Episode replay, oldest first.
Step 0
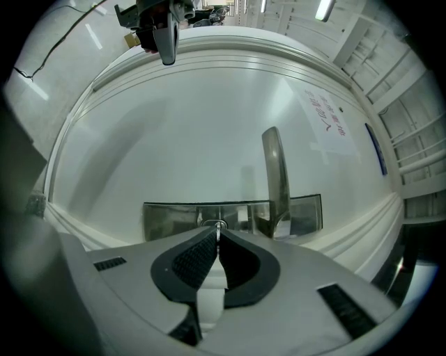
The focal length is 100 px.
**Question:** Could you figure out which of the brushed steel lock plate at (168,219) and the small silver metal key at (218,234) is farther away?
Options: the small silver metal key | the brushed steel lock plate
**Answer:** the brushed steel lock plate

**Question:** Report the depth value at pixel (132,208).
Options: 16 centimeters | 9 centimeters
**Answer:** 16 centimeters

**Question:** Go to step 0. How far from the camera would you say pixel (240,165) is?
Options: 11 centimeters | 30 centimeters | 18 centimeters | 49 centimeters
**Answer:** 18 centimeters

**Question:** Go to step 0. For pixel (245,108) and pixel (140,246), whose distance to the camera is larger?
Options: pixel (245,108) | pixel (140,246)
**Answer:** pixel (245,108)

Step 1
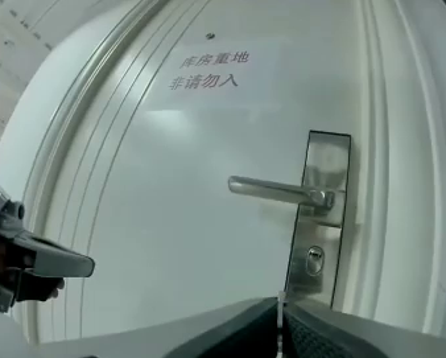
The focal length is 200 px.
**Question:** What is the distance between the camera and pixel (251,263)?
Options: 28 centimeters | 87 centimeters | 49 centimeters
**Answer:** 28 centimeters

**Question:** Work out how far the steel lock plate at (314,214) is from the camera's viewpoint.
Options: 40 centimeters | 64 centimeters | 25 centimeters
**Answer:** 25 centimeters

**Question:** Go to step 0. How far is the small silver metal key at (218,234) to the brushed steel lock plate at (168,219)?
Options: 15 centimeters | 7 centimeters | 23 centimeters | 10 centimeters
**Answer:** 10 centimeters

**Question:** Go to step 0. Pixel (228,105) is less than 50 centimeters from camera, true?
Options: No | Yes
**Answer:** Yes

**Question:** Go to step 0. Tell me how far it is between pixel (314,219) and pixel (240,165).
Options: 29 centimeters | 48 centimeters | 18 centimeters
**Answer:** 18 centimeters

